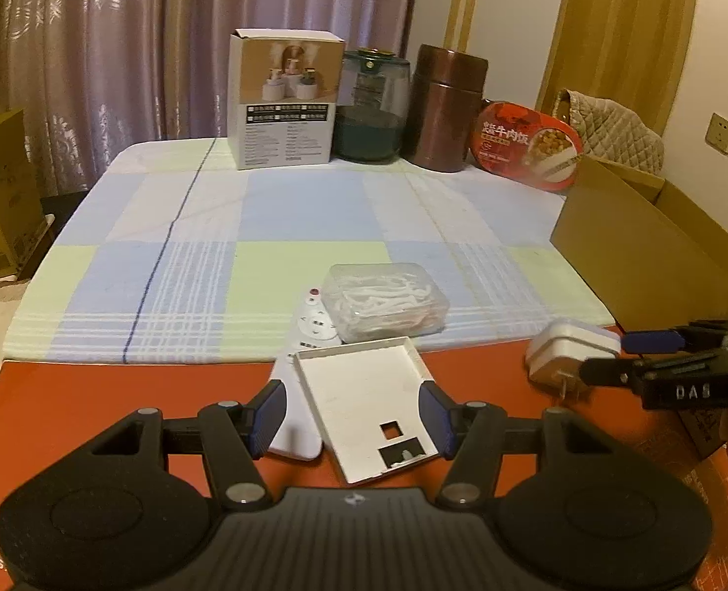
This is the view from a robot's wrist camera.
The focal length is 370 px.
Which one is deeper in the image, the surface at x=208, y=45 or the surface at x=146, y=186? Use a full sentence. Of the surface at x=146, y=186 and the surface at x=208, y=45, the more distant from the viewpoint is the surface at x=208, y=45.
The surface at x=146, y=186 to the surface at x=304, y=296, how far? A rough figure will do. Use a full sentence. distance from the surface at x=146, y=186 to the surface at x=304, y=296 is roughly 0.29m
how far away is the surface at x=354, y=359 from the surface at x=605, y=531
A rough figure will do. Use a full sentence. The actual distance between the surface at x=605, y=531 and the surface at x=354, y=359 is close to 0.20m.
